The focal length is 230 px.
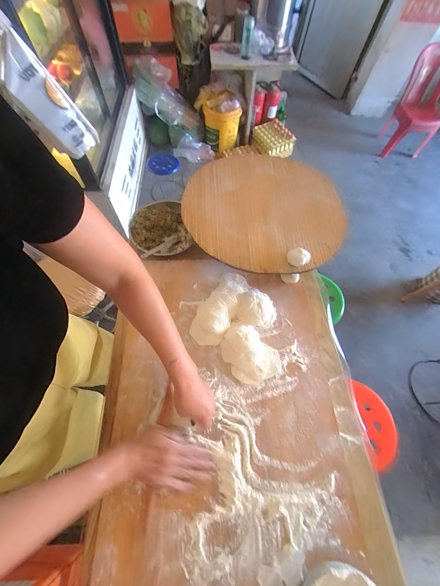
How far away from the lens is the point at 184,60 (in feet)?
5.546

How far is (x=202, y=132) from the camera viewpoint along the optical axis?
189.2 centimetres

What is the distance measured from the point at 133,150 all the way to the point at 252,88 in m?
0.934

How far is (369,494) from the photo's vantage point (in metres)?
0.490

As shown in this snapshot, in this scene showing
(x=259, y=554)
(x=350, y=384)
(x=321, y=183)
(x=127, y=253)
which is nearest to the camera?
(x=127, y=253)

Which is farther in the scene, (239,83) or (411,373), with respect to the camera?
(239,83)

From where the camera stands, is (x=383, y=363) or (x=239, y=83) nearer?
(x=383, y=363)

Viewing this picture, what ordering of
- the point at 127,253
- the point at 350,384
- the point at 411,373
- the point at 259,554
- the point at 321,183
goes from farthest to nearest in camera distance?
the point at 411,373 > the point at 321,183 > the point at 350,384 > the point at 259,554 > the point at 127,253

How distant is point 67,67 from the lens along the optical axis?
1291mm

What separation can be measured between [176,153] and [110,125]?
2.270 feet

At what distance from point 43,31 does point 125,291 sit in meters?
1.432

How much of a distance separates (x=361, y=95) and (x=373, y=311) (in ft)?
5.806

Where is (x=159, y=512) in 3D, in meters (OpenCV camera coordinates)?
(-0.117, 0.424, 0.441)

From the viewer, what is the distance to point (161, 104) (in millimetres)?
1722

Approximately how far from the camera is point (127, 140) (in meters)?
1.593

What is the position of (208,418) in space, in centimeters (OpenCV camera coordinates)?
(-2.2, 24.3, 44.3)

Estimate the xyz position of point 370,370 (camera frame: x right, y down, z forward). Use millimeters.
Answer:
(818, 419, 1241)

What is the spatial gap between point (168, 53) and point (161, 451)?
2390 mm

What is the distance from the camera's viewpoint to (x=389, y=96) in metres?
1.764

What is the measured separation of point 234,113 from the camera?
1728 mm

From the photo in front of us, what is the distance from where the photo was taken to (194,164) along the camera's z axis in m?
2.011

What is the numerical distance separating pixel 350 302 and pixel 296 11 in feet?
5.573

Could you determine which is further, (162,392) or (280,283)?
(280,283)
